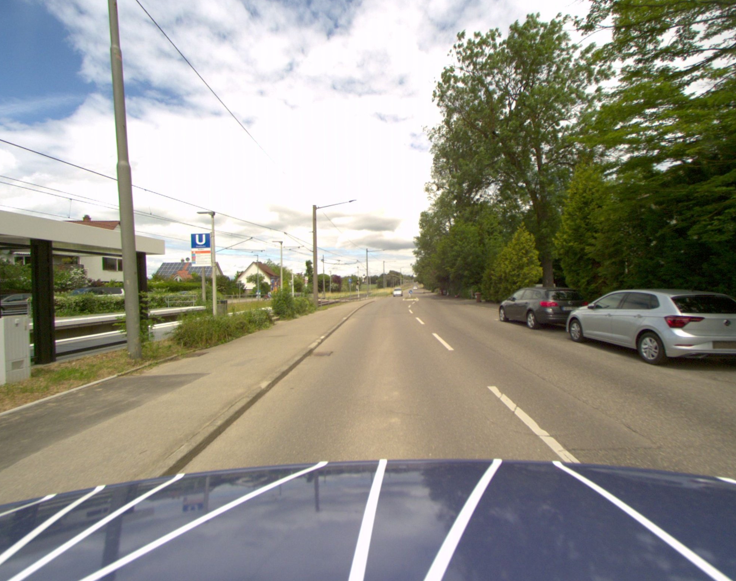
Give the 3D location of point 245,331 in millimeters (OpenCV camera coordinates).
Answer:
(-4359, 1484, 12407)

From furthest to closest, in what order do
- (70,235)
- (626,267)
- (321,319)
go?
(321,319)
(626,267)
(70,235)

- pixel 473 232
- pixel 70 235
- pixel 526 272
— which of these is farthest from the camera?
pixel 473 232

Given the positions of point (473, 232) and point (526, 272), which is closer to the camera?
point (526, 272)

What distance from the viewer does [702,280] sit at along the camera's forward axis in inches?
355

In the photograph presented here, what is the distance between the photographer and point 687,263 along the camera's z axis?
9.26 metres

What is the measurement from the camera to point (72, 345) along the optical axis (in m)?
9.60

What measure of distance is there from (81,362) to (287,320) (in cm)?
1051

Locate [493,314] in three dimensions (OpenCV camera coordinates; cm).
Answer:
(704, 137, 1862)

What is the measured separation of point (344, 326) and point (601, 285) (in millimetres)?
11278

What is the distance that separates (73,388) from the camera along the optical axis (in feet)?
19.6

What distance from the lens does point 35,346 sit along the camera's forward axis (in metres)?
6.60

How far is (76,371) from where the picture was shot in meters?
6.90

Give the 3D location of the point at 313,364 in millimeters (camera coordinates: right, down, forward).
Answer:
(-1242, 1697, 7871)

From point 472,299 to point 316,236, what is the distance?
17.8 m

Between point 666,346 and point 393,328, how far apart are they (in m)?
8.92

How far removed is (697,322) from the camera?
560cm

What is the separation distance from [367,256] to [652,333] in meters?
58.5

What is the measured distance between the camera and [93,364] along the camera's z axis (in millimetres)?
7348

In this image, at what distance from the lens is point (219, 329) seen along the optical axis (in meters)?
10.4

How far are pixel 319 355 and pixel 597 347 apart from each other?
7.29m

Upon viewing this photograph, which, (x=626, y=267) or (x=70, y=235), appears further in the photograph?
(x=626, y=267)
